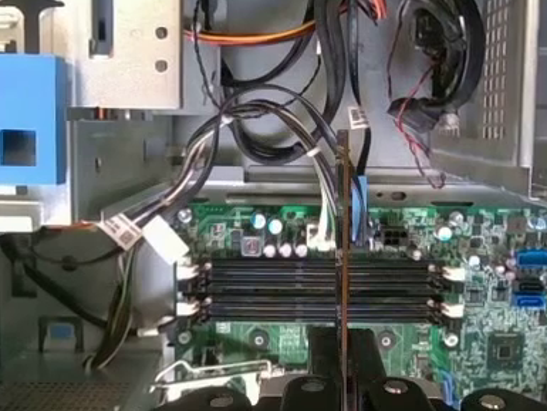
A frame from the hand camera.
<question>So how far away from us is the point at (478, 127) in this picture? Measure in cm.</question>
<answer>23.9 centimeters</answer>
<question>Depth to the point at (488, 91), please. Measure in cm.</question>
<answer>22.7 centimeters</answer>
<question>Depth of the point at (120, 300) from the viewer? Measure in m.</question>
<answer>0.329 meters</answer>
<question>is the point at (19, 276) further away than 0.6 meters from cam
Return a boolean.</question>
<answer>false</answer>
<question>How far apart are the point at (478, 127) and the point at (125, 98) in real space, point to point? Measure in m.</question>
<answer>0.150 meters</answer>
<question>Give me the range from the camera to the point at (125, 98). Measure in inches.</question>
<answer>6.8 inches</answer>
